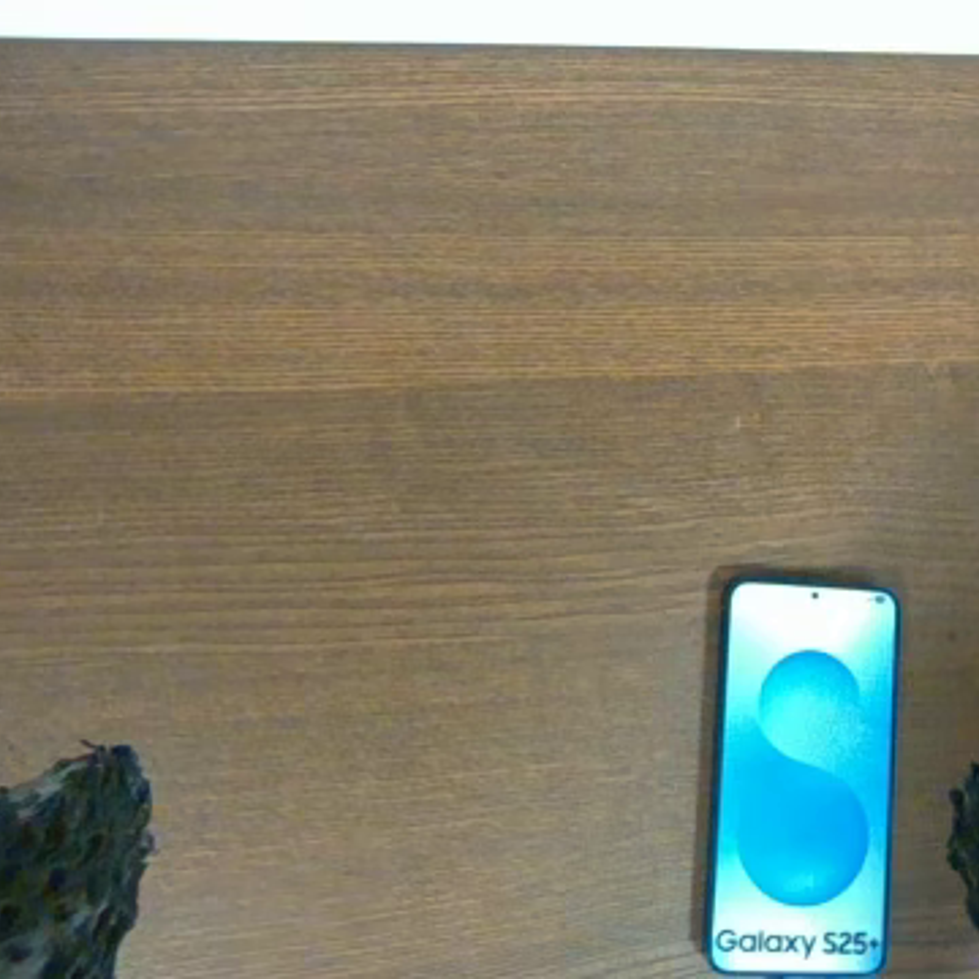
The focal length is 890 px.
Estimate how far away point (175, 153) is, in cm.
36.2
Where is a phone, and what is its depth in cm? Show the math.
Pixel: (798, 896)
Edges: (715, 774), (894, 781)
Apparent size = sqrt((894 - 715)^2 + (781 - 774)^2) = 179 px
Actual size: about 7.6 cm
Depth = focal length * actual size / apparent size = 890 * 7.6 / 179 = 37.8 cm
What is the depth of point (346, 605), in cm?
35.5
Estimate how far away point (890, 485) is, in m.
0.391
